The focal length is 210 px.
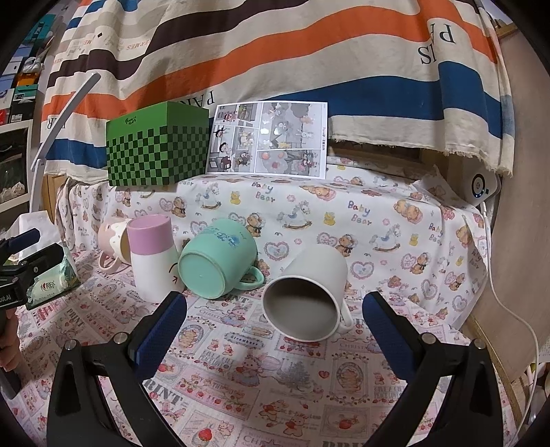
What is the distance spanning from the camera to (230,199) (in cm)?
29.3

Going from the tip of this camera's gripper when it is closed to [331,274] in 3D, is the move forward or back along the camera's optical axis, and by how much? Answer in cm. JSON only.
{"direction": "forward", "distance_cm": 7.8}

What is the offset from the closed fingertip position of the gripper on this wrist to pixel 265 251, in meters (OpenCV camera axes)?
(-0.015, -0.008, 0.184)

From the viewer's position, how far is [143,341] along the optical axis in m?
0.061

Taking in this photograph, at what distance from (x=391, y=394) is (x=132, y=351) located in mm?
210

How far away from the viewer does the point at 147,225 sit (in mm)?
227

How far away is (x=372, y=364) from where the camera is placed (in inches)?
6.77

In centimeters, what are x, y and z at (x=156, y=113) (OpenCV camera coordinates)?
(-18.0, -17.9, 24.6)

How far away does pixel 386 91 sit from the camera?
0.230 m

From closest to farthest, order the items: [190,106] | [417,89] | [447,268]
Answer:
[417,89] < [447,268] < [190,106]

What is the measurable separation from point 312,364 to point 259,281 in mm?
159

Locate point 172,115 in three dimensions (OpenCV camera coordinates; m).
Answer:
(-0.156, -0.176, 0.257)

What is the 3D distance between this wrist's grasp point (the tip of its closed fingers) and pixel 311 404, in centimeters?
11.6

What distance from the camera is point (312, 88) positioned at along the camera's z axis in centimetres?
33.8

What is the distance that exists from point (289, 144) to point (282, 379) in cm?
35.6

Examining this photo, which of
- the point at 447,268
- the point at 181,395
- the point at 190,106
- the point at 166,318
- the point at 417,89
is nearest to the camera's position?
the point at 166,318

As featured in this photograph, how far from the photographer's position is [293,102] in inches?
13.98

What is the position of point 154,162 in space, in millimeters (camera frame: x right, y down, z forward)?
(-189, -107, 279)

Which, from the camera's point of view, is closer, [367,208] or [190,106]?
[367,208]

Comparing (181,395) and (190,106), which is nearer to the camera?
(181,395)

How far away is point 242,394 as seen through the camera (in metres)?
0.143

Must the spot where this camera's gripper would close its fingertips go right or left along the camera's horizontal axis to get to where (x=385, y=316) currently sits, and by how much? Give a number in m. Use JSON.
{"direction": "right", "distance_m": 0.048}

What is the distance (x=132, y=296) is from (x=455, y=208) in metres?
0.498

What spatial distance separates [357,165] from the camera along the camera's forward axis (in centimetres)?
35.1

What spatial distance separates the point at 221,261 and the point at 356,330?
0.184m

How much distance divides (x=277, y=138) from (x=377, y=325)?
13.92 inches

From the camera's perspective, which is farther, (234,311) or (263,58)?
(263,58)
